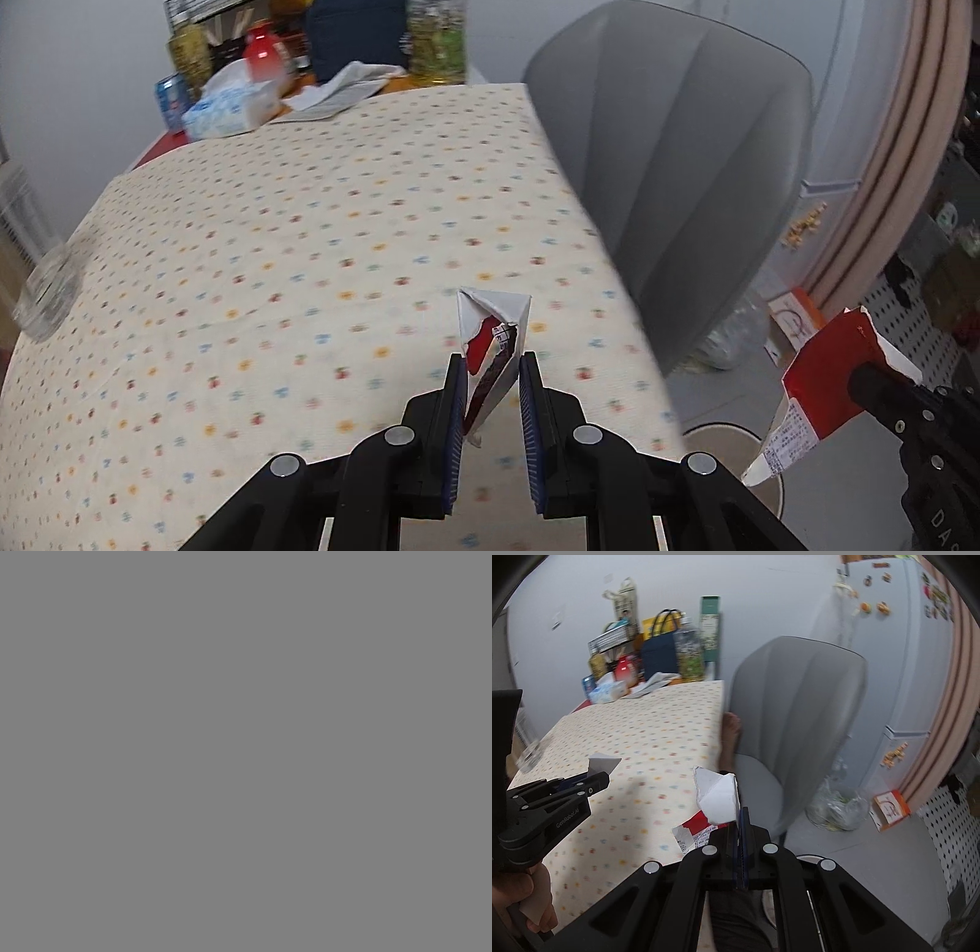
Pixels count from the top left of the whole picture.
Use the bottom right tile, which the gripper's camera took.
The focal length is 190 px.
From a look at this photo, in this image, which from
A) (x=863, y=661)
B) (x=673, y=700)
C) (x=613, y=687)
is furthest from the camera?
(x=613, y=687)

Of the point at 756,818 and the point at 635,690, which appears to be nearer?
the point at 756,818

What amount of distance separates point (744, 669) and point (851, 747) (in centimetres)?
77.4

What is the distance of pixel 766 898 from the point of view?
395 mm

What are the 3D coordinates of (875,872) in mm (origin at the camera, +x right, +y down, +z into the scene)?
(769, 591, 684)

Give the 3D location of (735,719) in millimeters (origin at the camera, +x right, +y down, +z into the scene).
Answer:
(-1, -154, 636)

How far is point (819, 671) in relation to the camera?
0.416 meters

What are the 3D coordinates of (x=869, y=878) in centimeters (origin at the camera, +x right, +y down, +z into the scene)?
(71.6, 61.0, 66.6)

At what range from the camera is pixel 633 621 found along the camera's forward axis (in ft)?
2.156

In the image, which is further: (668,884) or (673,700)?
(673,700)

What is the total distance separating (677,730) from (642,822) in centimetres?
20.4

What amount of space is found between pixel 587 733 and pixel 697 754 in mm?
368

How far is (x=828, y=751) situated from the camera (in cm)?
34.5

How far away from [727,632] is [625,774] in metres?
0.907

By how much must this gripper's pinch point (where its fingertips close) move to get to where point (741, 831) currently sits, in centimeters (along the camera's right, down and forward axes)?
(0.2, 0.0, -3.2)

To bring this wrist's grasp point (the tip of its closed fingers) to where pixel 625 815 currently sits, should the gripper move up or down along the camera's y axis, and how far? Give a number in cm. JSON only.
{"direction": "down", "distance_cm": 3.2}

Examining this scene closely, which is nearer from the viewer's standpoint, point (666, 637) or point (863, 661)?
point (863, 661)

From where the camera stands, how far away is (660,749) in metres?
0.313

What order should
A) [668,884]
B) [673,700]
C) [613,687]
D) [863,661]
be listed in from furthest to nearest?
[613,687], [673,700], [863,661], [668,884]

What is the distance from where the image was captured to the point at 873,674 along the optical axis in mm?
644

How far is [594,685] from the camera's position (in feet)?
1.997

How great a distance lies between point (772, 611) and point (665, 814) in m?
1.046

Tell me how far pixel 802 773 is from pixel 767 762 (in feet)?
0.823

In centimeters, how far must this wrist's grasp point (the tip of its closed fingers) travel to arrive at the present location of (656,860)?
11.7

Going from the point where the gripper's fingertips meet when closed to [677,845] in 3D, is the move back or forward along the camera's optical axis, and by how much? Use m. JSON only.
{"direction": "forward", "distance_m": 0.056}

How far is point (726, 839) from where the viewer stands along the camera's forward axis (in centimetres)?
9.0

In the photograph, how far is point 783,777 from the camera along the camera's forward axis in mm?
608
